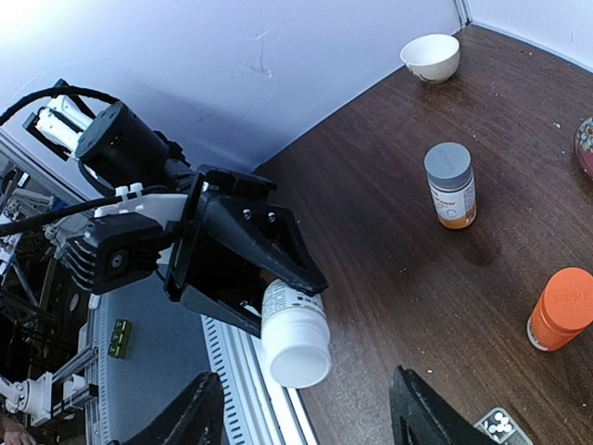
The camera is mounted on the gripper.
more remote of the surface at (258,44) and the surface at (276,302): The surface at (258,44).
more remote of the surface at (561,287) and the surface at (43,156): The surface at (43,156).
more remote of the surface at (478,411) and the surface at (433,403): The surface at (478,411).
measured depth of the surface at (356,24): 58.5 cm.
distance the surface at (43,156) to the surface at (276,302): 68.2 cm.
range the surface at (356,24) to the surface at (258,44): 22.1 cm.
